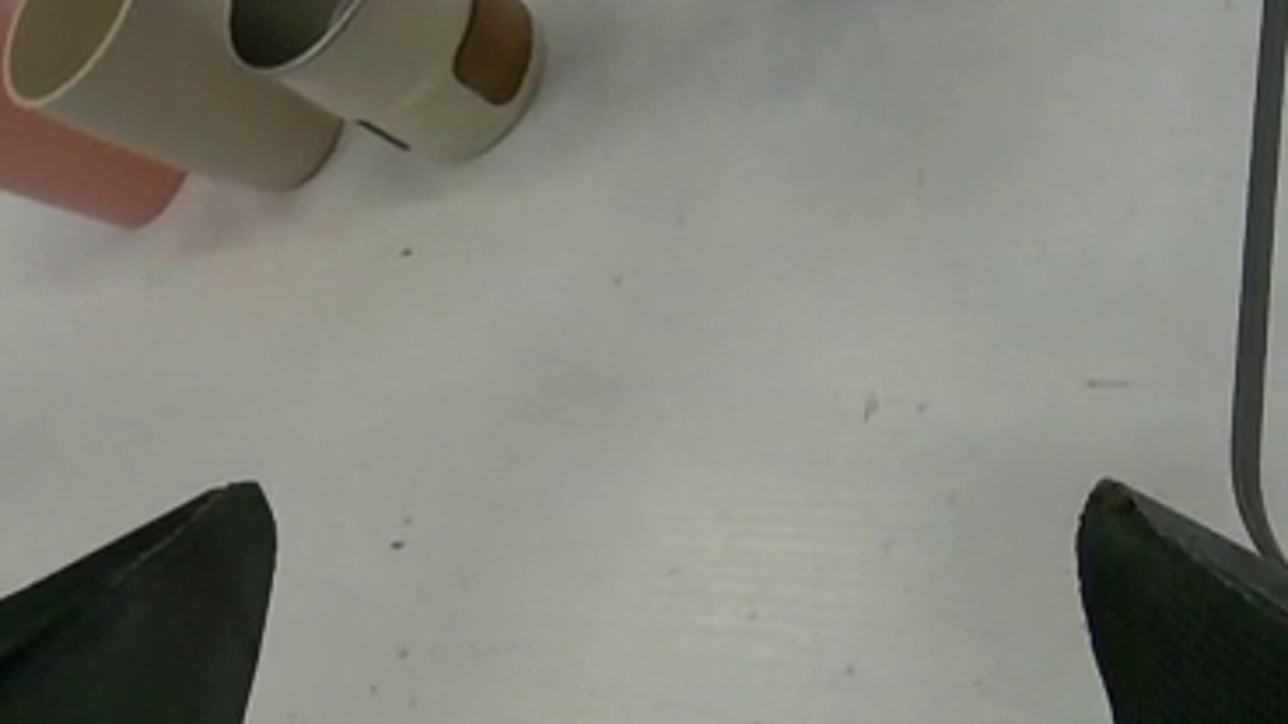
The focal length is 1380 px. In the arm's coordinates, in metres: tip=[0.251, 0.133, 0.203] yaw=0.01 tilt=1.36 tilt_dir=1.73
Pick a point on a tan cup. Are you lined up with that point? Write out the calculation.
Tan cup: at (117, 50)
Going straight down, the gripper lands at: (1189, 714)
Gap right in the picture ≈ -0.283 m
Gap up in the picture ≈ 0.224 m
Picture right, in the arm's axes = (cos(yaw), sin(yaw)) = (cos(0.01), sin(0.01)) = (1.000, 0.010)
Picture up, in the arm's axes = (-sin(yaw), cos(yaw)) = (-0.010, 1.000)
Move = gap right × picture right + gap up × picture up = -0.283 × (1.000, 0.010) + 0.224 × (-0.010, 1.000) = (-0.285, 0.221) m
New position = tip + move = (0.251, 0.133) + (-0.285, 0.221) = (-0.034, 0.354) m
Length of the move = √((-0.285)² + 0.221²) = 0.361 m
Lined up (within 0.02 m)? 0.361 ≥ 0.02, so no
